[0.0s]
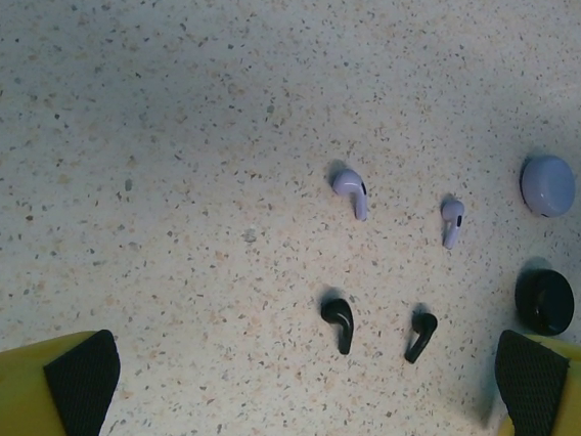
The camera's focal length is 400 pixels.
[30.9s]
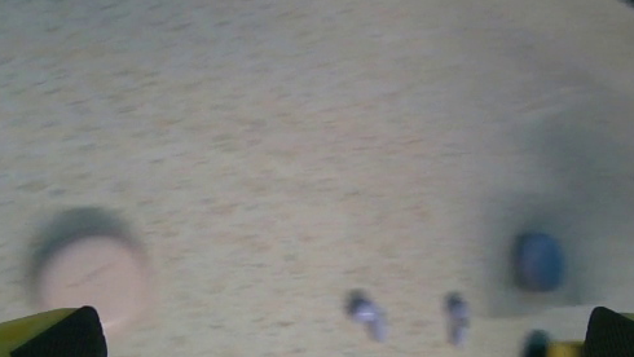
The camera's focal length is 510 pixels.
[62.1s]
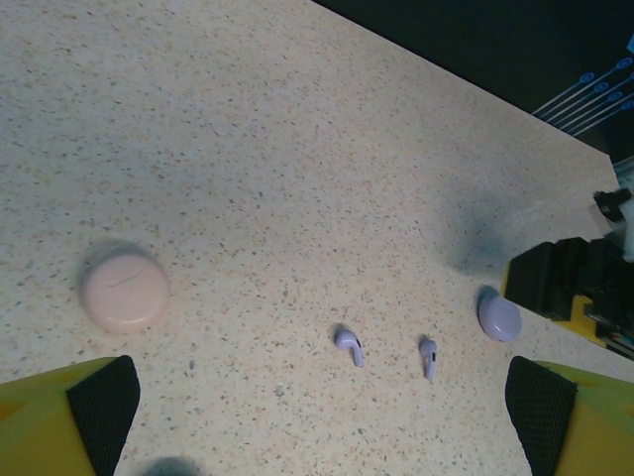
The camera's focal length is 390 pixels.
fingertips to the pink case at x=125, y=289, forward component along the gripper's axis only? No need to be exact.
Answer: 120 mm
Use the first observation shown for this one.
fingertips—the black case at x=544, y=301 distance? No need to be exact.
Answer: 263 mm
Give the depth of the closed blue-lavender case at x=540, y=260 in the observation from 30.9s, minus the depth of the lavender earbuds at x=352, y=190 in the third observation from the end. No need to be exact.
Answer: 185 mm
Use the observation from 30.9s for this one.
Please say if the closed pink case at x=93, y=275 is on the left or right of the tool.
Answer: left
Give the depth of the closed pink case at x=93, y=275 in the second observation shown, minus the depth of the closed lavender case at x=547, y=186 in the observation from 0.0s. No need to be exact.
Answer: -74 mm
